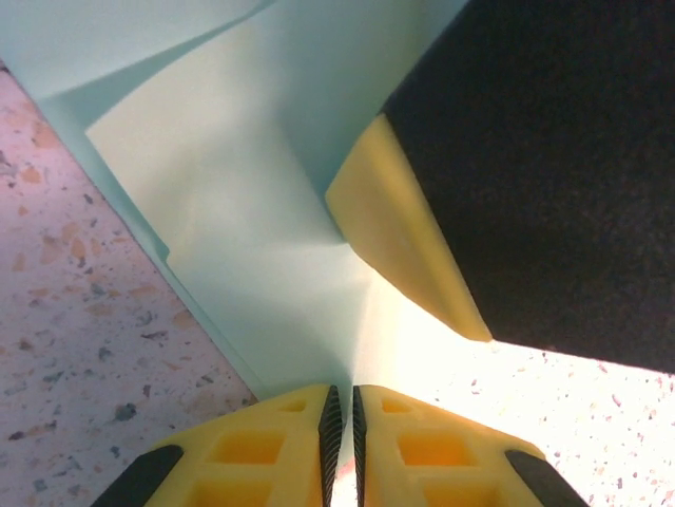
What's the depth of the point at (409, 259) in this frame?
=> approx. 6.1 centimeters
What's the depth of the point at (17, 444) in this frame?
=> approx. 7.2 centimeters
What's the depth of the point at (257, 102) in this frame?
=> approx. 8.1 centimeters
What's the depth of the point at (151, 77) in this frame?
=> approx. 7.4 centimeters
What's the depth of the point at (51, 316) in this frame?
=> approx. 7.2 centimeters
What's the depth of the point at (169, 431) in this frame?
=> approx. 8.1 centimeters
